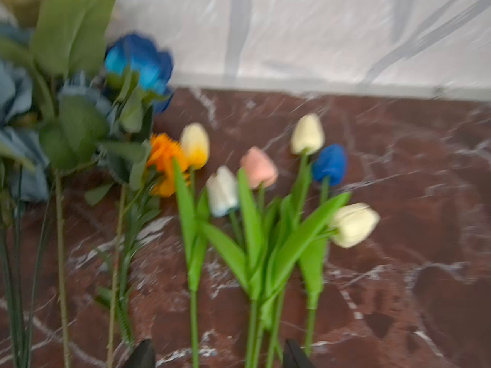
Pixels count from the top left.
Q: To push the yellow tulip at (x=194, y=138) away from the white tulip at (x=356, y=218), which side of the yellow tulip at (x=194, y=138) does my hand go on, left or right, from the camera's view?
A: right
Q: If the image is revealed gradually from the bottom up, which of the white tulip at (x=356, y=218) or the yellow tulip at (x=194, y=138) appears first?
A: the white tulip
Q: Suppose the wrist-camera picture is spun 180 degrees. Of the white tulip at (x=356, y=218) or the yellow tulip at (x=194, y=138), which ends up closer to the image's top?
A: the white tulip
Q: Suppose the image is mirrored so that its left and right trade places. Is the blue tulip at (x=331, y=164) then on the left or right side?
A: left
Q: If someone accidentally deleted half the image and the blue tulip at (x=331, y=164) vanished, which half went, right or left?
A: right
Q: If the arm reached for the image centre instead of the white tulip at (x=356, y=218), which way would it need to shift to reach the white tulip at (x=356, y=218), left or right?
A: right
